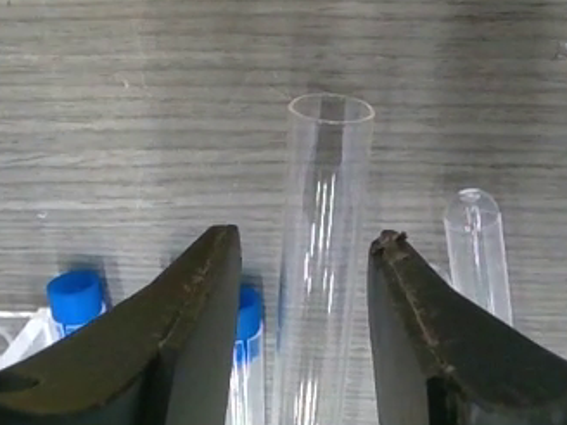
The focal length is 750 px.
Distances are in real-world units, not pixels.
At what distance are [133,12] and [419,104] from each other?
0.07 metres

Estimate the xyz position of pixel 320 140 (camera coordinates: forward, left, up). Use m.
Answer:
(0.167, -0.009, 0.016)

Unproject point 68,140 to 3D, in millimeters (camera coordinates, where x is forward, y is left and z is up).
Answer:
(177, 50, 17)

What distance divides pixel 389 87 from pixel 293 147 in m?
0.03

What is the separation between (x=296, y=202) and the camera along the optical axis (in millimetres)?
175

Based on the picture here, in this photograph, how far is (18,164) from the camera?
0.18 metres

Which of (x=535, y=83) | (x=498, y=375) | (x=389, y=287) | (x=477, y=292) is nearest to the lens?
(x=498, y=375)

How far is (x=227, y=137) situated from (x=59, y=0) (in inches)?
1.85

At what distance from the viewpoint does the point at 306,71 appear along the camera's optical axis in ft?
0.53

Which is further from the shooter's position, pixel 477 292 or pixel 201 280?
pixel 477 292

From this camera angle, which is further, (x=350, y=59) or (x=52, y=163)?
(x=52, y=163)

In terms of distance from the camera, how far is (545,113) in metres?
0.16

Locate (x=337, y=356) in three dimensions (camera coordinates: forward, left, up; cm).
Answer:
(19.4, -1.4, -3.7)

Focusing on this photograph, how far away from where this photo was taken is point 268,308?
0.622 feet

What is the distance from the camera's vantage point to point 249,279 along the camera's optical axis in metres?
0.19

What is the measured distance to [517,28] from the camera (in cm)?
15.0

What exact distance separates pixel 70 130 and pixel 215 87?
0.122 ft

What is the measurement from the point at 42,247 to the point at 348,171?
0.08 meters

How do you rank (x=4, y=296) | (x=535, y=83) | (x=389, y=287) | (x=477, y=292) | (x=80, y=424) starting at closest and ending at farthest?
1. (x=80, y=424)
2. (x=389, y=287)
3. (x=535, y=83)
4. (x=477, y=292)
5. (x=4, y=296)

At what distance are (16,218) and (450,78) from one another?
11.1 centimetres

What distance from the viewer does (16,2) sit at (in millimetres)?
163

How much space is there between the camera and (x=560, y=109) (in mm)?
156
